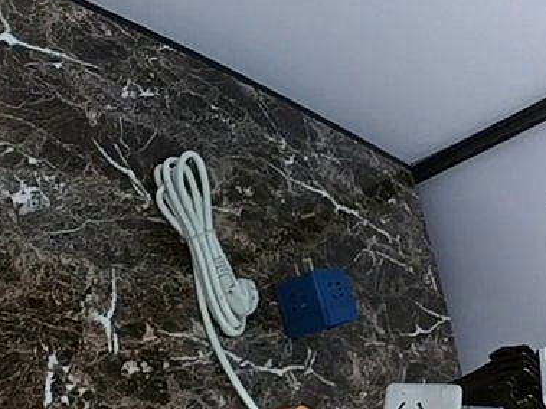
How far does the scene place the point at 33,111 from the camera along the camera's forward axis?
0.398m

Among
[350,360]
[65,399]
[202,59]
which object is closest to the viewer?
[65,399]

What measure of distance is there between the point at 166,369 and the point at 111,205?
149 mm

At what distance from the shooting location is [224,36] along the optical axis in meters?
0.612

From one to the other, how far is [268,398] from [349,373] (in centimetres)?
13.9

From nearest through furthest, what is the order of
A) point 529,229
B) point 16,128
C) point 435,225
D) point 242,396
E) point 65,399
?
1. point 65,399
2. point 16,128
3. point 242,396
4. point 529,229
5. point 435,225

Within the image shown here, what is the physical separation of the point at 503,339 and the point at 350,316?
0.460 metres

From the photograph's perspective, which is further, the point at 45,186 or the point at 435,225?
the point at 435,225

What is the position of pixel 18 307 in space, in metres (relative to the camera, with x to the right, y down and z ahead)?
(-0.187, 0.073, 0.324)

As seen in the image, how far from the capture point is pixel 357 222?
709 millimetres

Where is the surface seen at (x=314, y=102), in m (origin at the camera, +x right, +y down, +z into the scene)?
(0.065, -0.160, 0.766)

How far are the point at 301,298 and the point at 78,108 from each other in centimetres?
28.9

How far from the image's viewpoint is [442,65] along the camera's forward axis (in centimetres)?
71.5

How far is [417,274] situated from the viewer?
2.560ft

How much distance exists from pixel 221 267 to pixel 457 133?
2.087 feet

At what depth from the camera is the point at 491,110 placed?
0.837m

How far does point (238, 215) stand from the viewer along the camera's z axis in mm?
535

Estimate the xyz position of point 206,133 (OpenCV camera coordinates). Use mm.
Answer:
(-75, -80, 553)

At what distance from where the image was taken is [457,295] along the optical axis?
883 millimetres

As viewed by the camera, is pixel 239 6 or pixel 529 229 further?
pixel 529 229

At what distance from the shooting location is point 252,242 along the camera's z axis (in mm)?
534

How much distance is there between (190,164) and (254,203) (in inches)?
4.55

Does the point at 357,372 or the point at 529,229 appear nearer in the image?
the point at 357,372
